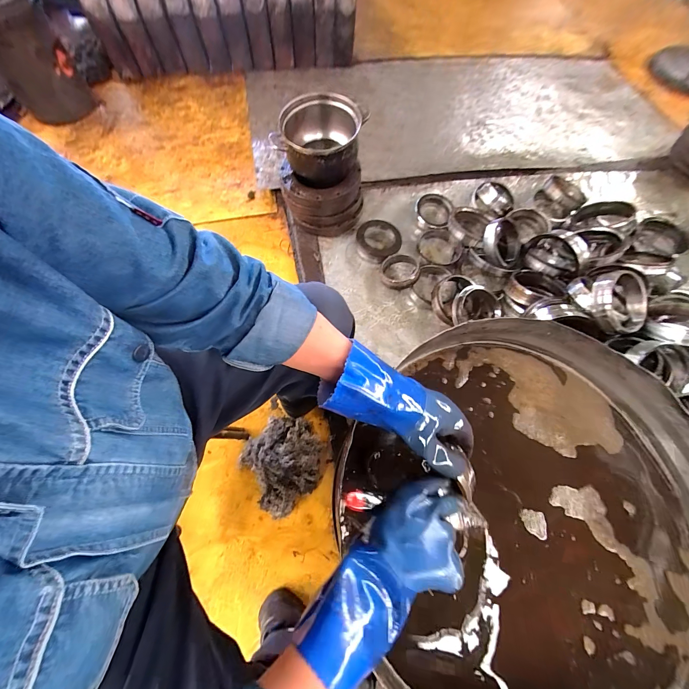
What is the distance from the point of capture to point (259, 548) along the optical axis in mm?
683

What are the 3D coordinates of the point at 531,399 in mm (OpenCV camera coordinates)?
(331, 96, 534)

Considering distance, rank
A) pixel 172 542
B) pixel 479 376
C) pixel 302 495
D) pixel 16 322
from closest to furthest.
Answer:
pixel 16 322, pixel 172 542, pixel 479 376, pixel 302 495

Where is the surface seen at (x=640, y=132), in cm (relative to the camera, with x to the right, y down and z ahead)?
(108.3, -77.4, 110.6)

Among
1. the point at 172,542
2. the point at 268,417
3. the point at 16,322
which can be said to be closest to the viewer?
the point at 16,322

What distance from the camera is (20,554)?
0.162 metres

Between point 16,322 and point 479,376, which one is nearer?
point 16,322

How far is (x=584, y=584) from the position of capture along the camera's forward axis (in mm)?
430

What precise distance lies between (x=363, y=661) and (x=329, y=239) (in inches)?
37.21

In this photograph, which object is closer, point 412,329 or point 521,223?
point 412,329

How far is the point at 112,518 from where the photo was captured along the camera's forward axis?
0.208 metres

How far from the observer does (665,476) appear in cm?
48.7

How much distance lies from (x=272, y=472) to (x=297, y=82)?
1581 millimetres

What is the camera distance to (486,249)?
0.897 metres

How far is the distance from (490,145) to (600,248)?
0.582 m

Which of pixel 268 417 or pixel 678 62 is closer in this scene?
pixel 268 417

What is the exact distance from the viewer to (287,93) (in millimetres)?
1331

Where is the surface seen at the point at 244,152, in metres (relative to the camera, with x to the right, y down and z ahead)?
(-0.381, -0.734, 1.155)

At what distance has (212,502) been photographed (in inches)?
28.17

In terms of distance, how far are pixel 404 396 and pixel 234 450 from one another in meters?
0.571

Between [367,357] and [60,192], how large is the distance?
0.279 metres

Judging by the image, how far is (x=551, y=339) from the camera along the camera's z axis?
52.3 centimetres

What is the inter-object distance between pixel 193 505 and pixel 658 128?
1.923 metres
